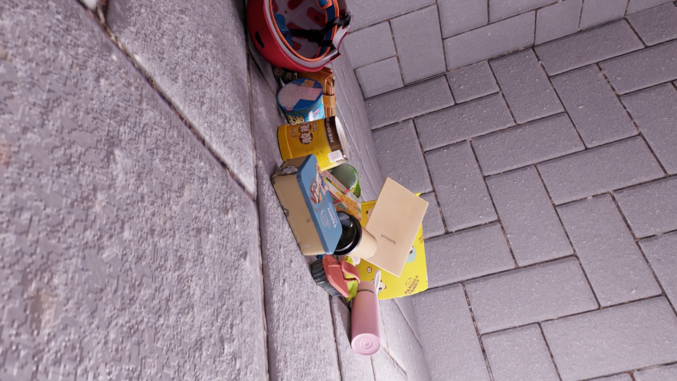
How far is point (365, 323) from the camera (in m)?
1.085
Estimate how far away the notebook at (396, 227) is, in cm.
119.5
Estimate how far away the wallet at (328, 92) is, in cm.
106.2
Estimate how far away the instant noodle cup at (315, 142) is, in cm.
95.2
